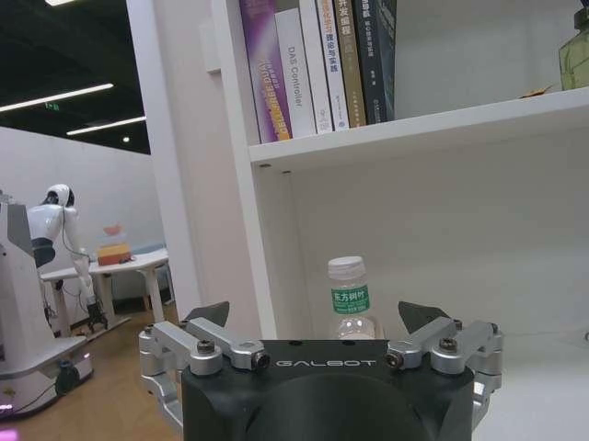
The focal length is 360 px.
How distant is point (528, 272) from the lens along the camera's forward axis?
59.9 centimetres

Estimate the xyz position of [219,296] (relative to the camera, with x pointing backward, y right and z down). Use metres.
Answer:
(-0.702, -0.147, 0.136)

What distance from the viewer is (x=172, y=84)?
68.1cm

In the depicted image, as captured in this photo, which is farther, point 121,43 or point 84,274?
point 121,43

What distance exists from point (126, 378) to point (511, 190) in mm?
2576

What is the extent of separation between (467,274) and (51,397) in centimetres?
255.6

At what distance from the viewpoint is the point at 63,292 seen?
10.329 ft

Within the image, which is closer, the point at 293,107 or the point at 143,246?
the point at 293,107

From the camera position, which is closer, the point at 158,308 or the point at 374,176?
the point at 374,176

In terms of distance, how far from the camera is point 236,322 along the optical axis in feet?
2.297

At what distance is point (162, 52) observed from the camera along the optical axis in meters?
0.677

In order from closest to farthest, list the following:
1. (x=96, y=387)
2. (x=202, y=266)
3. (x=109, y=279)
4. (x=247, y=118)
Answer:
(x=247, y=118), (x=202, y=266), (x=96, y=387), (x=109, y=279)

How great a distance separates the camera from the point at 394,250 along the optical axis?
63.2cm

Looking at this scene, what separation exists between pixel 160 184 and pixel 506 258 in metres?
0.632

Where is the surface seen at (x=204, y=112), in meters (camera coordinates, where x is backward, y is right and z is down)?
(-0.674, -0.170, -0.212)

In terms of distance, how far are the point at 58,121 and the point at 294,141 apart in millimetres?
6338

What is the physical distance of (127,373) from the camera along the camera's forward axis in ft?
8.155

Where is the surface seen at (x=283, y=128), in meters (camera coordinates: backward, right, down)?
(-0.466, -0.015, -0.126)

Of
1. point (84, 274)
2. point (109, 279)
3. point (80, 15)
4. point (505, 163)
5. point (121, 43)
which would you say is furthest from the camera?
point (121, 43)

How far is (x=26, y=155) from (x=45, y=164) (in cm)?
20.3

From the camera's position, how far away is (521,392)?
45.3 centimetres

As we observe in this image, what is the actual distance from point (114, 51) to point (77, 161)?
5.556 ft

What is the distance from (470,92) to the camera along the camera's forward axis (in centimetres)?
59.1
